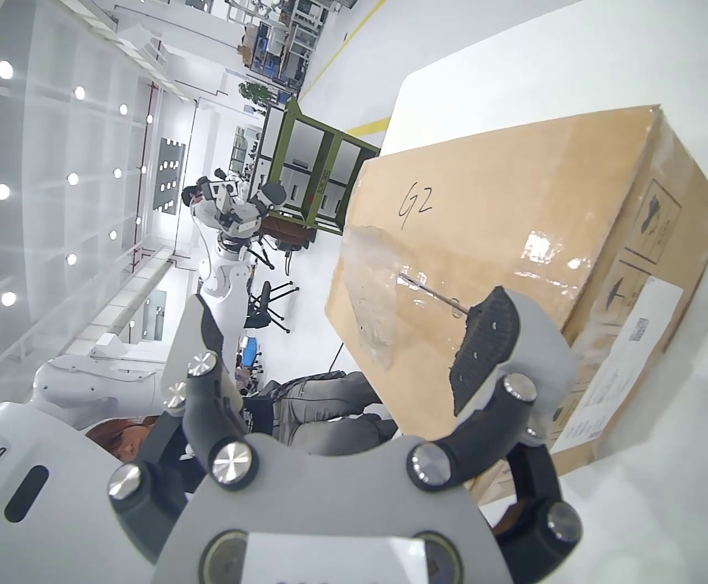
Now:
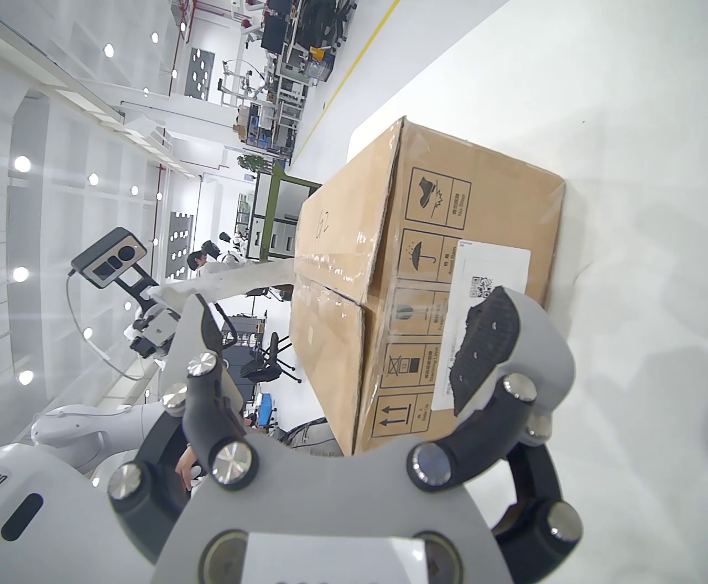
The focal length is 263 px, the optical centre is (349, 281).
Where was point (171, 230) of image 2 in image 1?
[161, 159]
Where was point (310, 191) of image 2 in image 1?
[324, 137]
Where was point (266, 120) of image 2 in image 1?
[275, 44]
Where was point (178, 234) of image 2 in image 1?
[168, 164]
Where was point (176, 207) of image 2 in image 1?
[167, 133]
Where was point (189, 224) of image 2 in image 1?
[181, 154]
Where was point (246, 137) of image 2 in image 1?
[251, 61]
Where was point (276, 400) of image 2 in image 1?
[261, 345]
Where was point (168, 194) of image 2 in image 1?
[160, 118]
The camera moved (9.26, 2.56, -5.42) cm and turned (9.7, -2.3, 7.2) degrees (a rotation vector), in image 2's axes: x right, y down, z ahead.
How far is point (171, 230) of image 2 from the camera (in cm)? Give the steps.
Same point in image 1: (161, 159)
Lens distortion: too large to triangulate
Depth ~ 598.2 cm
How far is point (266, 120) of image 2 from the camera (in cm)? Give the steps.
Same point in image 1: (275, 44)
Lens distortion: too large to triangulate
Depth ~ 477.0 cm
